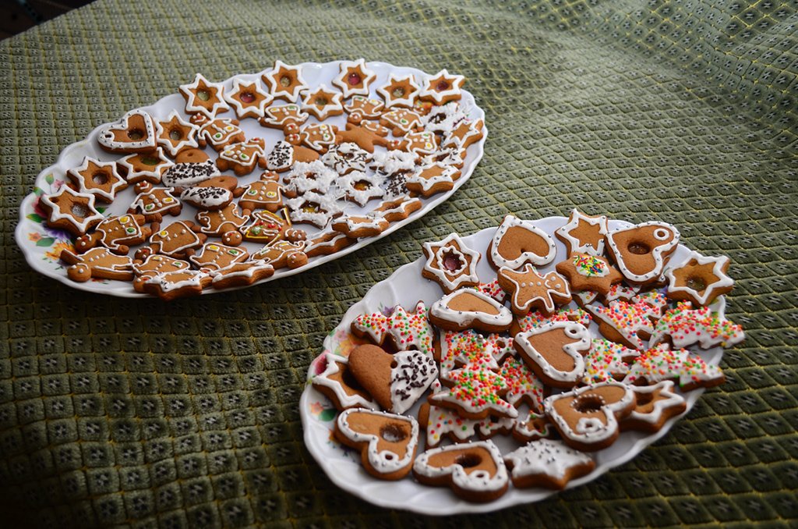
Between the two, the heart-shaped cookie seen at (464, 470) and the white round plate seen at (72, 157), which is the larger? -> the white round plate
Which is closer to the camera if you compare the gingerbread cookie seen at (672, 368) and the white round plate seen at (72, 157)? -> the gingerbread cookie
